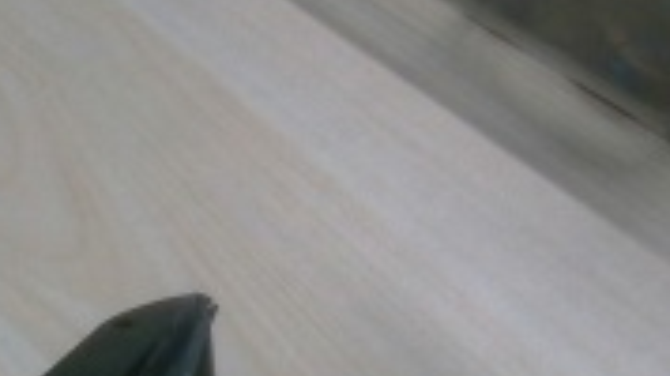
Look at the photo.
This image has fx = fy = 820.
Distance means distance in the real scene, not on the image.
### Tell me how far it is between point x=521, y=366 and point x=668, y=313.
1.1 in

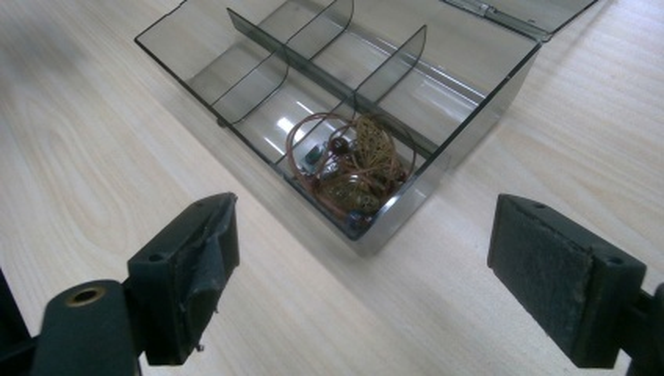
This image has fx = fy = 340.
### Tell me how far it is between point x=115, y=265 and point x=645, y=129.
11.5 in

